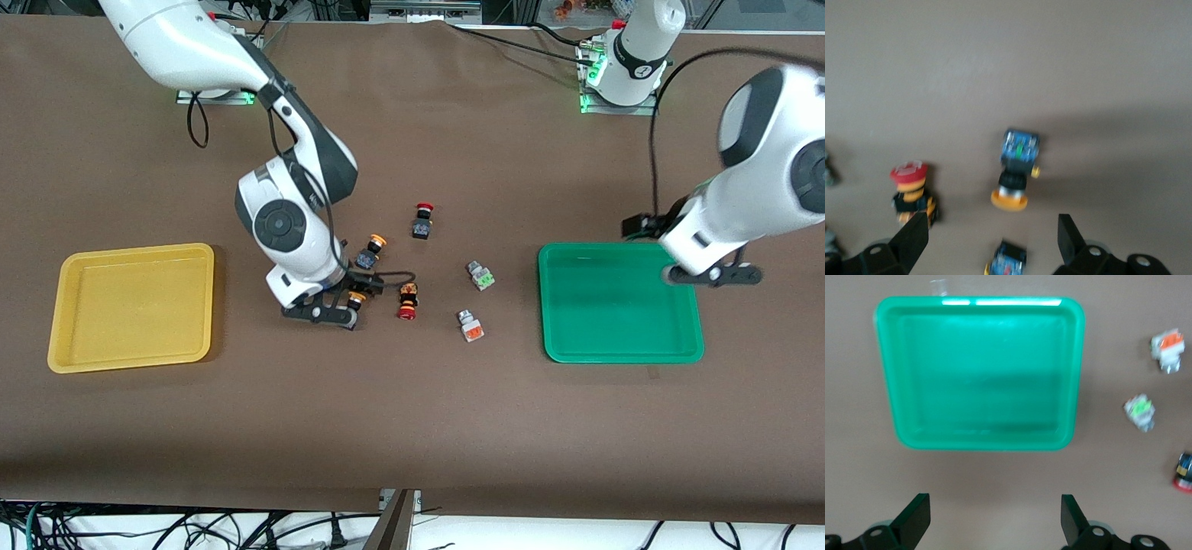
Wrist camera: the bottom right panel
The camera depth at the green-faced near (1138, 410) is forty-two centimetres.
The breadth of the green tray near (979, 441) is about thirty-four centimetres.
To grasp the green-faced near (1138, 410), the gripper must open about five centimetres.
